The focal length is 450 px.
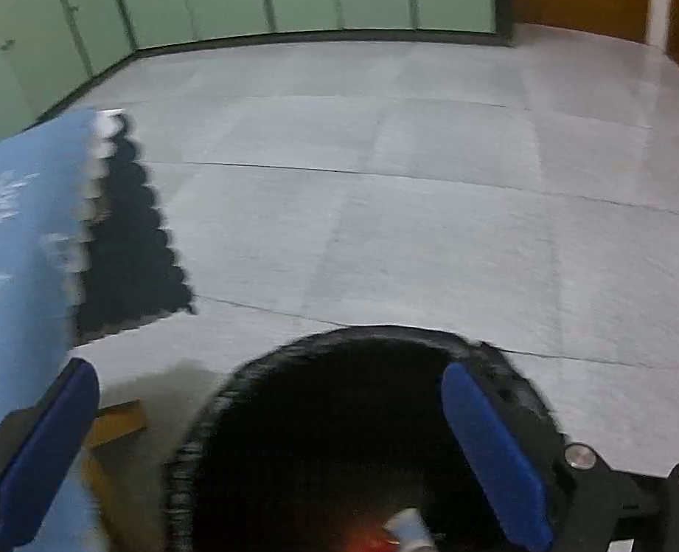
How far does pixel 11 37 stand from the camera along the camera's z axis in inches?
55.84

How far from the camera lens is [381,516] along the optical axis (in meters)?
0.511

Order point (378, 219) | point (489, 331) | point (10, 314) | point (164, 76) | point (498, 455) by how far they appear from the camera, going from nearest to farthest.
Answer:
point (498, 455), point (10, 314), point (489, 331), point (378, 219), point (164, 76)

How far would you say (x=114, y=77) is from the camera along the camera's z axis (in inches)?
81.89

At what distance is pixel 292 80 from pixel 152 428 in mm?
1437

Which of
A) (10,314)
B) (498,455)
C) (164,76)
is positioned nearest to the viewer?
(498,455)

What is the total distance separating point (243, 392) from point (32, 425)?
1.114 ft

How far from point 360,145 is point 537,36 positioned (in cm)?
140.7

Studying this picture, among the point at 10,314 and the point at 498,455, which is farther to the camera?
the point at 10,314

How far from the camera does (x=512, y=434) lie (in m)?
0.086

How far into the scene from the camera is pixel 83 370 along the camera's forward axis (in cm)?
10.3

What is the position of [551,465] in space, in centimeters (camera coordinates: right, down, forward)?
(4.2, 3.7, 7.6)

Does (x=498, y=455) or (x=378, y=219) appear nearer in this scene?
(x=498, y=455)

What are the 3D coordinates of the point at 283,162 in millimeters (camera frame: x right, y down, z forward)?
(-154, -317, 1231)

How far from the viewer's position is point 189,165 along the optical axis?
128.1 cm

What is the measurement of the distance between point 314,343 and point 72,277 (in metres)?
0.236

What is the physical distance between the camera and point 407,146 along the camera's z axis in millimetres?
1235

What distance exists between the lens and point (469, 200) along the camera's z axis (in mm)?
1042

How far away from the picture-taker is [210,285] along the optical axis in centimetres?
92.4

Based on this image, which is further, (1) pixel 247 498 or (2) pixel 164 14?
(2) pixel 164 14

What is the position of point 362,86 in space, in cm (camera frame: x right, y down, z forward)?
(9.8, -68.7, 155.4)

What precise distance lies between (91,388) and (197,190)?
1.155 meters

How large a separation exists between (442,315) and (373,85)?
106.1cm
